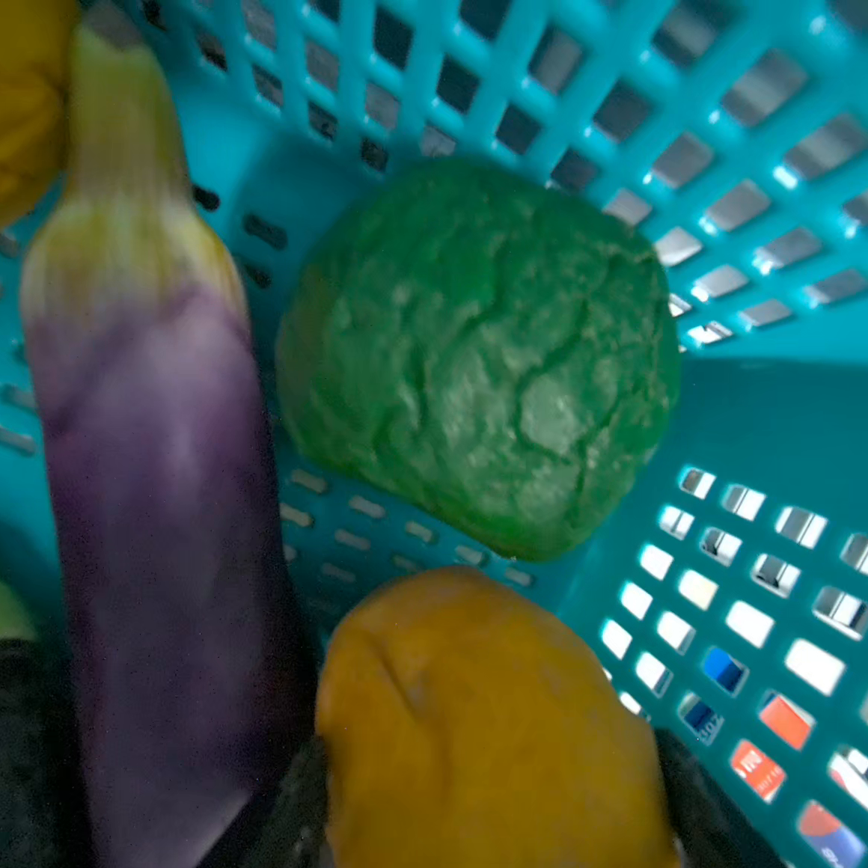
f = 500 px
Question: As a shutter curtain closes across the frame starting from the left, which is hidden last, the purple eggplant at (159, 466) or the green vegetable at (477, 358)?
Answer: the green vegetable

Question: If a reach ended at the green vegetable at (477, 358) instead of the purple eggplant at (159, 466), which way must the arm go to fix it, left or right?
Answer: left

